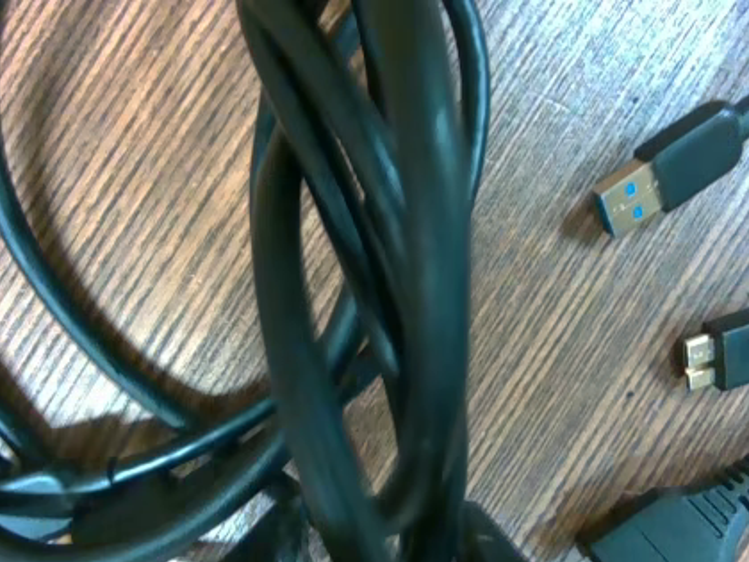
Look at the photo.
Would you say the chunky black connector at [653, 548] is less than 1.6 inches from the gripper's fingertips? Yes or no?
No.

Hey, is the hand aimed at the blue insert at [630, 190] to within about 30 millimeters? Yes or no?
No.

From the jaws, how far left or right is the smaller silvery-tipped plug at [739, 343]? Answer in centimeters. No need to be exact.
Close to 7 centimeters to the right.

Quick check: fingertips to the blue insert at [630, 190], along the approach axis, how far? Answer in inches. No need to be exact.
Around 2 inches to go.

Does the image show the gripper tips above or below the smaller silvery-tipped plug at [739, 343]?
In the image, the gripper tips are below the smaller silvery-tipped plug at [739, 343].

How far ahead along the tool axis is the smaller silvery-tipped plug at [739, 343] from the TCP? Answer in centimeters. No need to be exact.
It's 3 centimeters.

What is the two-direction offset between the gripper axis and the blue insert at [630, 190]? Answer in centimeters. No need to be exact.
It's 5 centimeters to the right and 4 centimeters up.

